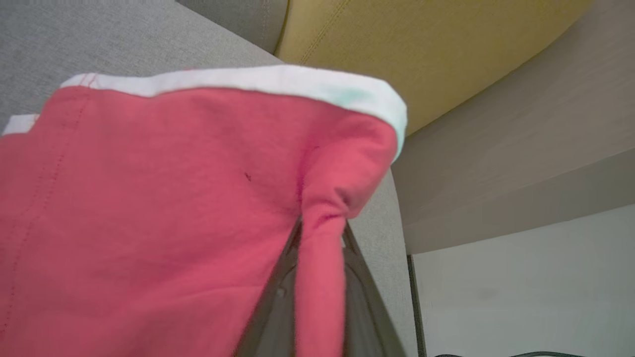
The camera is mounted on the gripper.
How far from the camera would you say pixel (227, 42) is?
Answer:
0.230 m.
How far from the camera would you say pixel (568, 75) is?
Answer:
0.329 m.
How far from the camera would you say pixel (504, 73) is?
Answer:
0.372 m.
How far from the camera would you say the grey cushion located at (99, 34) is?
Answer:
0.151 m.
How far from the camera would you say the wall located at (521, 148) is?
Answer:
0.366 m.
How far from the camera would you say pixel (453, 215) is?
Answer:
0.451 m.
